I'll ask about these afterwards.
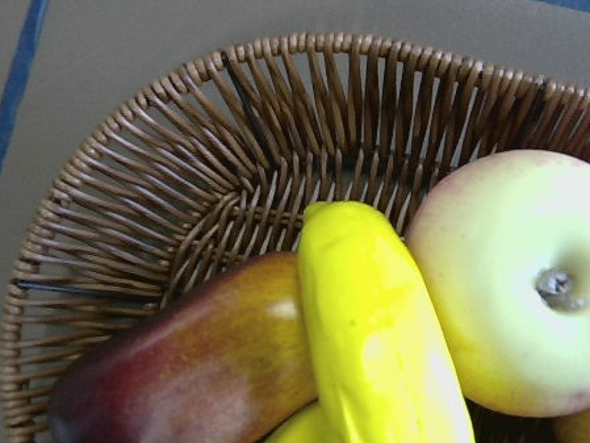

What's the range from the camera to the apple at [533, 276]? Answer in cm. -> ~15.9 cm
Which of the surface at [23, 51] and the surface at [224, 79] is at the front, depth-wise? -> The surface at [224, 79]
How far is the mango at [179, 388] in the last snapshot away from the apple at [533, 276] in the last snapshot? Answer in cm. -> ~11.2 cm
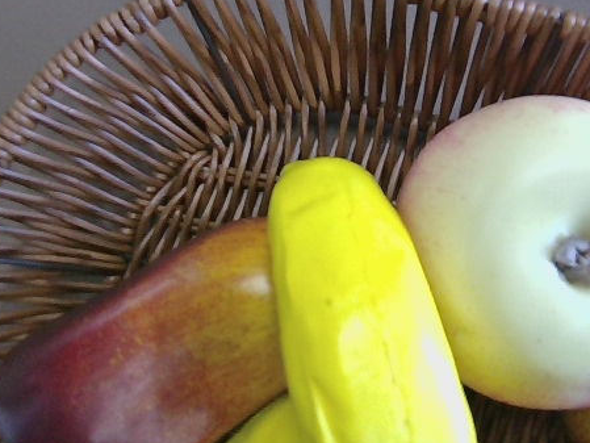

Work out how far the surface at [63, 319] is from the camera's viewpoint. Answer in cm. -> ~18.4 cm
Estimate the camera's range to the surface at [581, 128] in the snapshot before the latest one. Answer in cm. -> ~19.2 cm
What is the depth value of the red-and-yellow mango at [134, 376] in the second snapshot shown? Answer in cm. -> ~17.0 cm
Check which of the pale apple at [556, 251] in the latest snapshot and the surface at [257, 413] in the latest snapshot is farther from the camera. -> The surface at [257, 413] in the latest snapshot
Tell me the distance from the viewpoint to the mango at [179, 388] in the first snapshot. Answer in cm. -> ~19.4 cm
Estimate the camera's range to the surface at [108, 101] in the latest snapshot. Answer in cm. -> ~20.1 cm
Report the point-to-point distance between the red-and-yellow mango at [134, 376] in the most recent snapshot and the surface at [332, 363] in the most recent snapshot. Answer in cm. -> ~7.0 cm
